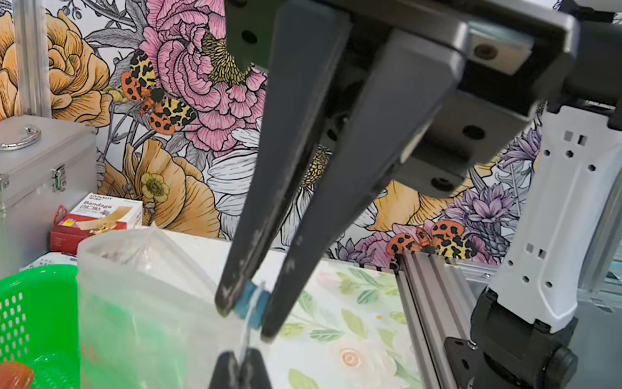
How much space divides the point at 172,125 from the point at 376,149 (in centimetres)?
70.9

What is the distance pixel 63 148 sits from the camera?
626 millimetres

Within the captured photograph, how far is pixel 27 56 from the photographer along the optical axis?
686 mm

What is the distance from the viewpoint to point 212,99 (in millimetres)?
735

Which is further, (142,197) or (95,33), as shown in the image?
(142,197)

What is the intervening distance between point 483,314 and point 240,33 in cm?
44.6

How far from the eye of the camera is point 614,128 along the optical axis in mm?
388

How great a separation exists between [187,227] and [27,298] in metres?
0.399

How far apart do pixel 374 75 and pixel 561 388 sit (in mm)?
481

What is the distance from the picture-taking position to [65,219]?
648 mm

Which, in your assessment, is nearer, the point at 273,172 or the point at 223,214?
the point at 273,172

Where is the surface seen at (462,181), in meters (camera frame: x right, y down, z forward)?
(0.052, -0.006, 0.161)

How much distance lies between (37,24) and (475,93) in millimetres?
816

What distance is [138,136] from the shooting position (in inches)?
30.15

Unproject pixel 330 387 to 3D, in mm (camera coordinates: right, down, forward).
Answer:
(17, 212, 544)

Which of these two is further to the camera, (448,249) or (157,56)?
(448,249)

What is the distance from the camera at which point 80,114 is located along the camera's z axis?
2.465 feet

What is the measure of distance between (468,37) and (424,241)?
2.419ft

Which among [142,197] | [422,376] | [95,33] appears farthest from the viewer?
[142,197]

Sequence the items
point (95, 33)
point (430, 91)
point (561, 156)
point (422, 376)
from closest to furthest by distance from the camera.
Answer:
point (430, 91) → point (561, 156) → point (422, 376) → point (95, 33)

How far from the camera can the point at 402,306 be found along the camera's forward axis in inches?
28.33

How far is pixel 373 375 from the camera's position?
0.573 metres

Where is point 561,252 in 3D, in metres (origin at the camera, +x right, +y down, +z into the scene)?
(0.227, 0.046, 0.443)
